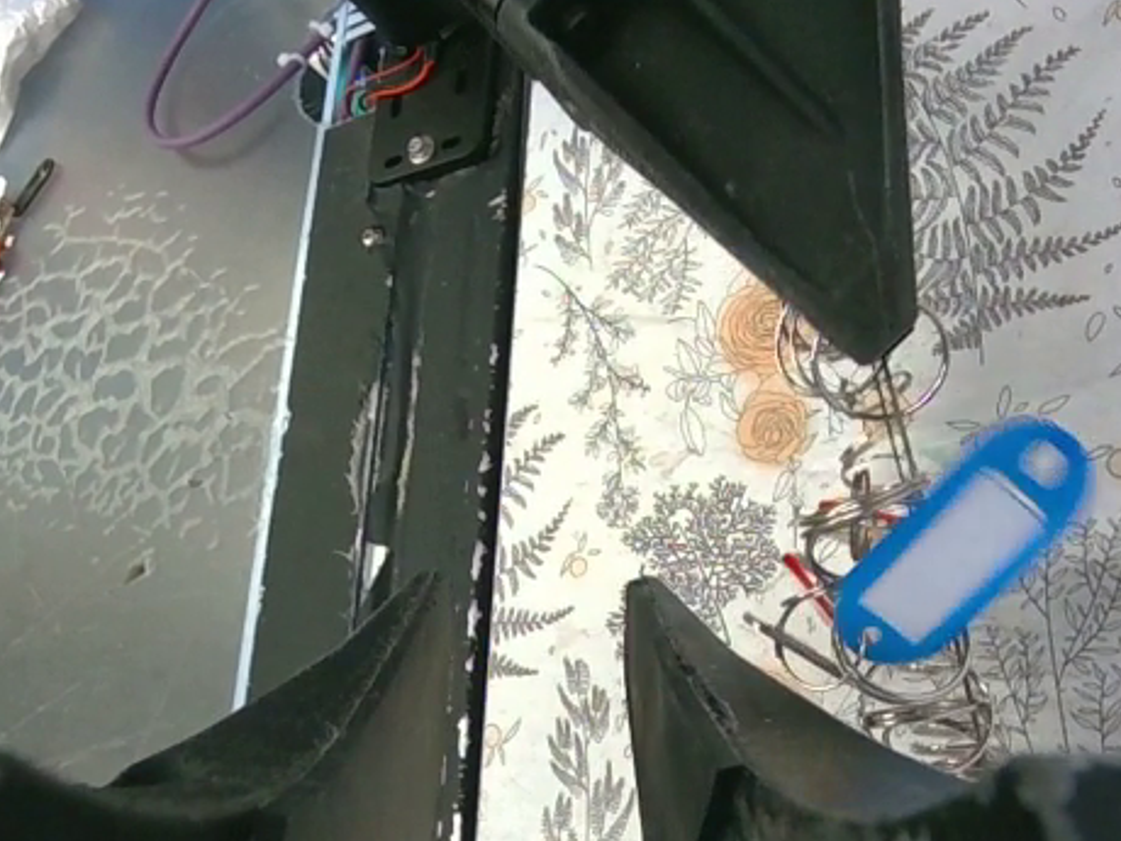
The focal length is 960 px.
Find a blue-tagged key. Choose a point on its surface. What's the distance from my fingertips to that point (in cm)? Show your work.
Where the fingertips would meet: pixel (535, 600), depth ~ 14.9 cm
Blue-tagged key: pixel (1005, 505), depth ~ 14.5 cm
Ahead = object depth - fingertip depth = 14.5 - 14.9 = -0.4 cm
Right of the fingertips ~ 7.2 cm
Down from the fingertips ~ -1.5 cm
Distance = sqrt(ahead**2 + right**2 + down**2) = sqrt((-0.4)**2 + 7.2**2 + (-1.5)**2) = 7.4 cm
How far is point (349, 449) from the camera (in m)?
0.444
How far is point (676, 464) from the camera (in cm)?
36.2
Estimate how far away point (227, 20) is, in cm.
60.9
